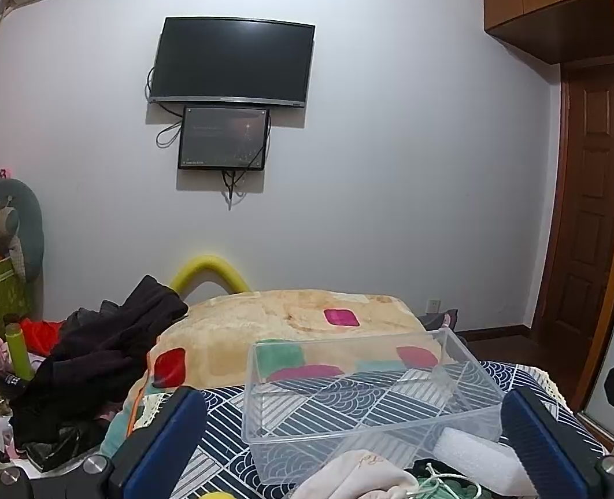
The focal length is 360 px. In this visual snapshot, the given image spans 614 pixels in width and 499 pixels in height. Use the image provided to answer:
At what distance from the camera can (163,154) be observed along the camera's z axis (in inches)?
60.12

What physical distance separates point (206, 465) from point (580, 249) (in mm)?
2302

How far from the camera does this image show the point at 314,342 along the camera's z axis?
0.418 meters

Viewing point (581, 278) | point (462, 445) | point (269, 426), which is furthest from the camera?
point (581, 278)

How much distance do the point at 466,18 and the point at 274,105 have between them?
1318mm

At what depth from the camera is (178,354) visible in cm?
68.8

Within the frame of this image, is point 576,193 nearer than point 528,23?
No

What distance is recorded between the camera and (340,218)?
1.772 metres

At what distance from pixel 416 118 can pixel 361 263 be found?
84.0cm

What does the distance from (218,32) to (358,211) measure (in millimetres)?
1140

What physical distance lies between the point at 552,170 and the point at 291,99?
1.772 meters

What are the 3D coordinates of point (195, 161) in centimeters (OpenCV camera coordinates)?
(-50.2, -39.7, 150.1)

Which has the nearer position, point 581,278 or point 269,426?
point 269,426

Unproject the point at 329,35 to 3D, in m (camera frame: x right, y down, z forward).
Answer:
(0.078, -1.086, 1.566)

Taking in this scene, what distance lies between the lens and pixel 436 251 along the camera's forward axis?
192.8 centimetres

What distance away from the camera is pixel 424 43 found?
1.665 metres

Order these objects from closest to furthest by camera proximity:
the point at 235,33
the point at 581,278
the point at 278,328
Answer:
the point at 278,328
the point at 235,33
the point at 581,278

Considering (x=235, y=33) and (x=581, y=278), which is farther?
(x=581, y=278)

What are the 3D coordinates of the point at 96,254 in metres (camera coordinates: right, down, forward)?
(-1.038, -0.005, 1.532)

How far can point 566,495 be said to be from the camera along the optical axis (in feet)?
0.167

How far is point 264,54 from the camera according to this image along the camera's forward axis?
1467 mm

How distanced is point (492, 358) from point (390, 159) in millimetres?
1324

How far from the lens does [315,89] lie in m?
1.614
